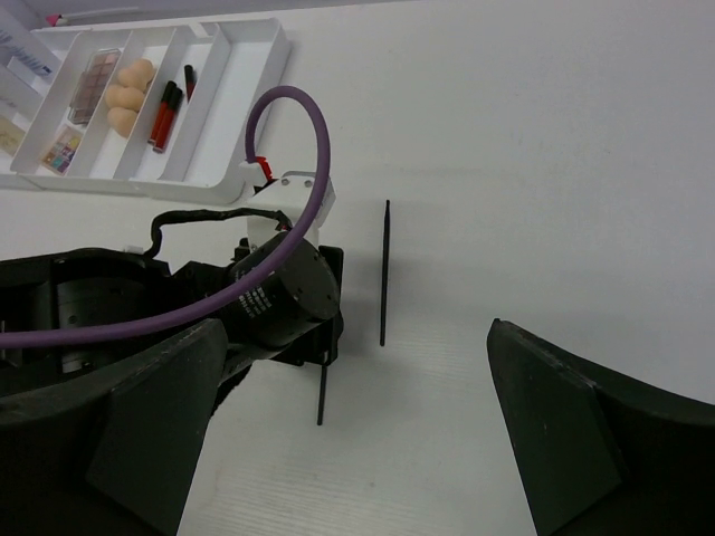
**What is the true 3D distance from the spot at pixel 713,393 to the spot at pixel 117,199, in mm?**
The distance separating the spot at pixel 713,393 and the spot at pixel 117,199 is roughly 683 millimeters.

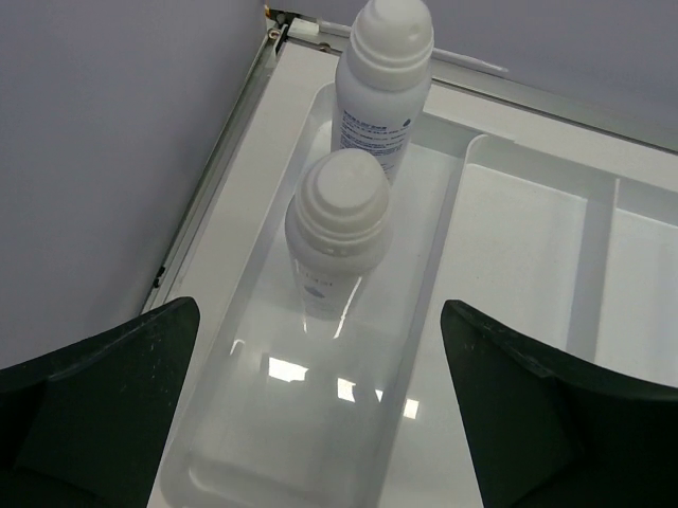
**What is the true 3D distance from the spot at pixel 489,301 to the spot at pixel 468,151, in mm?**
The distance separating the spot at pixel 489,301 and the spot at pixel 468,151 is roughly 99 millimeters.

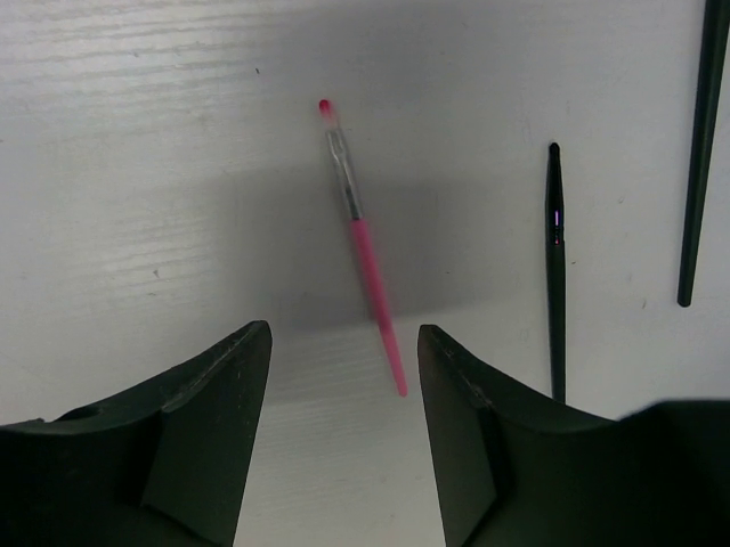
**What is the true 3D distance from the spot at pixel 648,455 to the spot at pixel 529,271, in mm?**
The distance separating the spot at pixel 648,455 and the spot at pixel 529,271 is roughly 139 millimeters.

